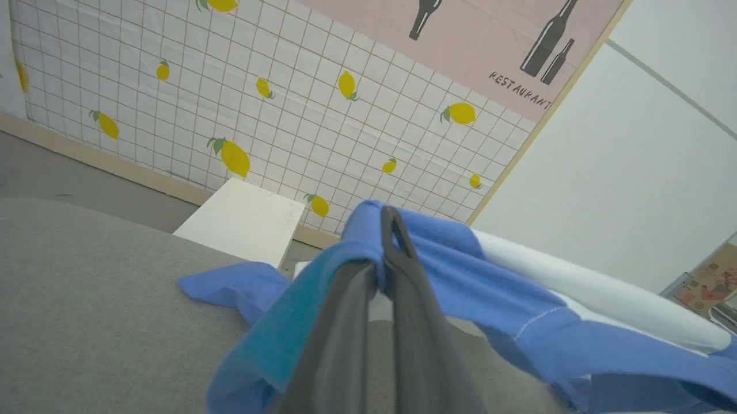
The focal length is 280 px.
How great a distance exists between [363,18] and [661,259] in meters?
1.574

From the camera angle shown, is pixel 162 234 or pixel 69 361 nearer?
pixel 69 361

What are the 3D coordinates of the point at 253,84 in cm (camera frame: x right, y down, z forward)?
(-27.3, -27.1, 68.0)

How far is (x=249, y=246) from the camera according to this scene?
63.6 cm

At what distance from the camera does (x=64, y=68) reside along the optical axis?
0.666m

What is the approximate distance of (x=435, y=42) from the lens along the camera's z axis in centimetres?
62.5

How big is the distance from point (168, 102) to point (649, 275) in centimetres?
196.0

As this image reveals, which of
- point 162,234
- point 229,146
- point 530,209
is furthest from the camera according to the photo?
point 530,209

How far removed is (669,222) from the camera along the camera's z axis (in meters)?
1.090

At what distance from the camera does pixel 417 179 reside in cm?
79.1

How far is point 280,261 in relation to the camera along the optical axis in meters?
0.635

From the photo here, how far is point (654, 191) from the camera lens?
1.023 metres

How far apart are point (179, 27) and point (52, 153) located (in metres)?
0.585

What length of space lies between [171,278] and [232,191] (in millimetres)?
534

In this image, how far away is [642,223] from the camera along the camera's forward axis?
43.10 inches

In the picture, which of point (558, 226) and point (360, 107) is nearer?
point (360, 107)

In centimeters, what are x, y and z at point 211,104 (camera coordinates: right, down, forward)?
(-39.0, -23.2, 70.6)

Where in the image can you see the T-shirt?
(519,310)
